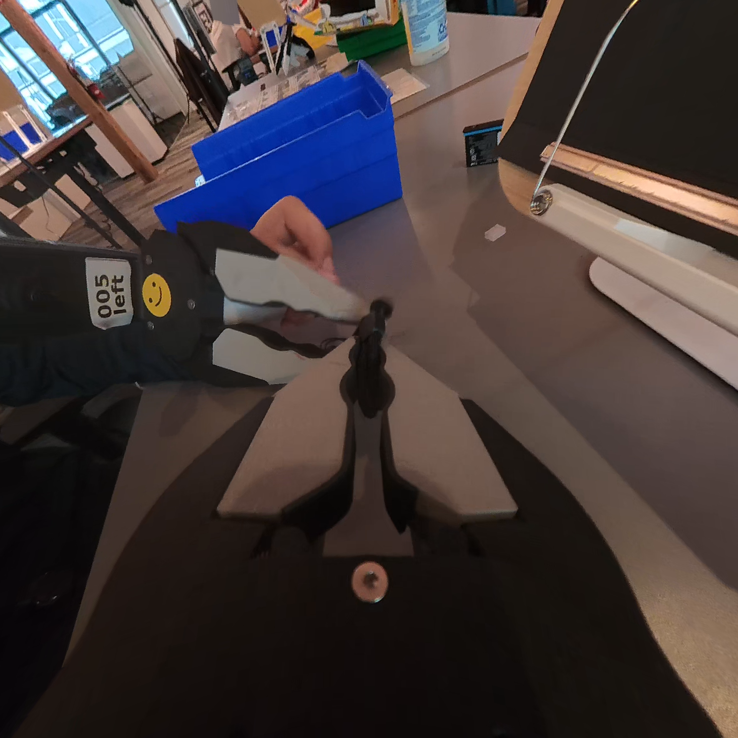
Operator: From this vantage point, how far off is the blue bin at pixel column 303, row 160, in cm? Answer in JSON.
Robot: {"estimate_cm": 33.0}
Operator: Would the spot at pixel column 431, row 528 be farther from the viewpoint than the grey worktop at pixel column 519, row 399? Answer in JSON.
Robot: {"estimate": false}
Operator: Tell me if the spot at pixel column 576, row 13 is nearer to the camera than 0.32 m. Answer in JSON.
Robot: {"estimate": true}
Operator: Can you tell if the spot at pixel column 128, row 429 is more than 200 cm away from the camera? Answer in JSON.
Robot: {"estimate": false}
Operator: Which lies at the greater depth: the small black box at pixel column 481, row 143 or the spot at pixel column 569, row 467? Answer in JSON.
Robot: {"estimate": "small black box at pixel column 481, row 143"}
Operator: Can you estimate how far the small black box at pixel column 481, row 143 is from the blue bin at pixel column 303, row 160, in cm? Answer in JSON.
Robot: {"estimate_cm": 20.2}
